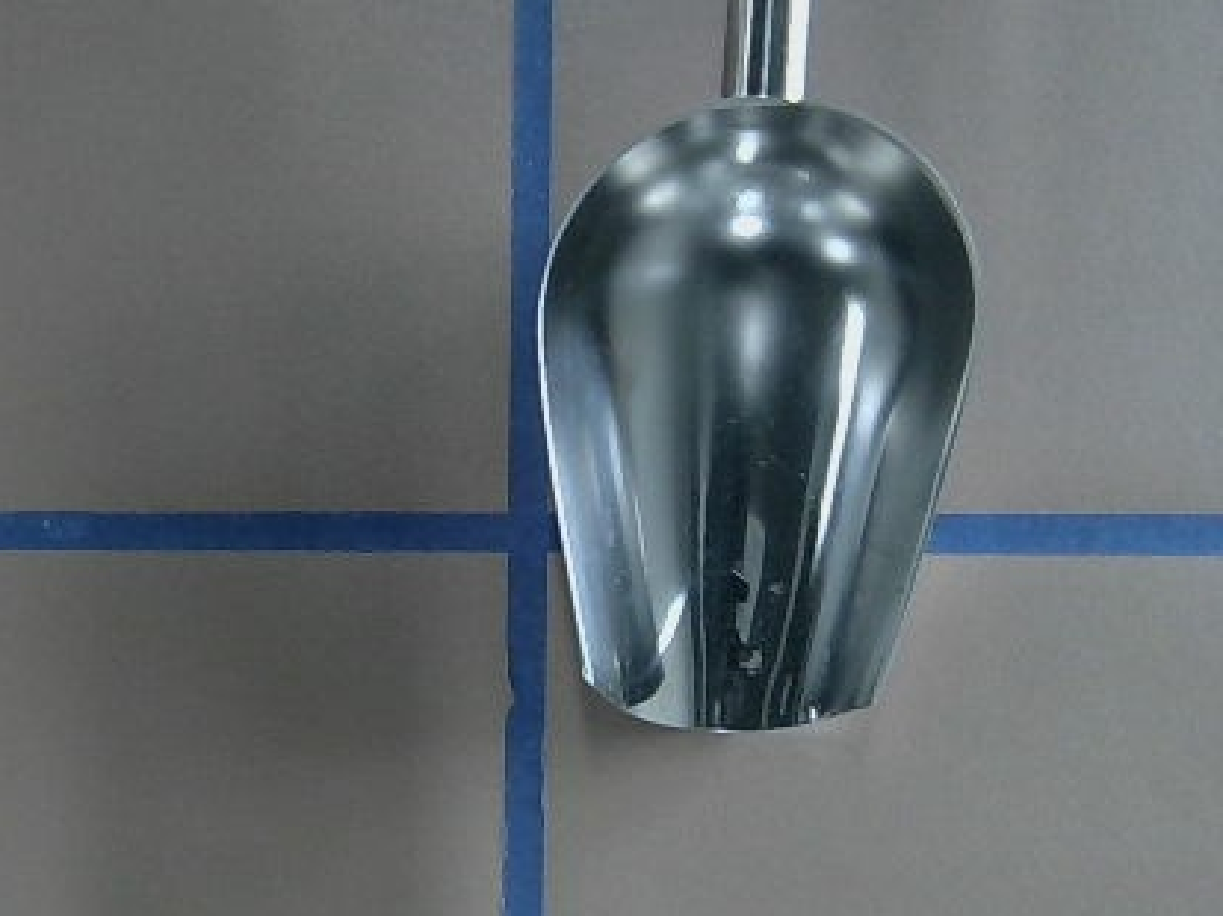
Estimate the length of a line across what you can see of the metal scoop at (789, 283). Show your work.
True size ≈ 9.4 cm
Edge pixels: (542, 283), (973, 283)
Size in the image = 973 - 542 = 431 px
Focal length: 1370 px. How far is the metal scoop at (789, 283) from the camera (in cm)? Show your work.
Depth = focal length · true size / size in the image = 1370 · 9.4 / 431 = 29.9 cm
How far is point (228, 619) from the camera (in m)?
0.358
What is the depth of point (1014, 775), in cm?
33.9
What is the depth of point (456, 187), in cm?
35.6
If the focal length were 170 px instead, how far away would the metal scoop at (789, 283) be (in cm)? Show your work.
Depth = focal length · true size / size in the image = 170 · 9.4 / 431 = 3.7 cm
